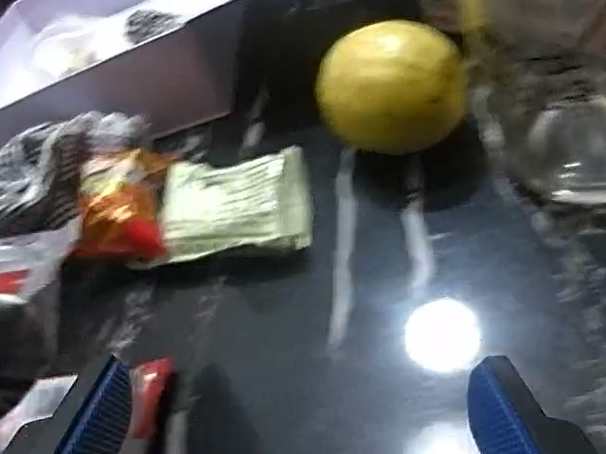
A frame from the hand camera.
Prompt: Would a coin placed midway between the green packet at (255, 206) and the lemon be on the right of the lemon in the photo?
Response: no

Prompt: If the arm must approach the lemon from the side without crossing over the green packet at (255, 206) in the image, should it come from the right or left?
Response: right

Prompt: With y growing downward, would a filter keeping objects whose y is greater than the y of the lemon keep the green packet at (255, 206)?
Response: yes

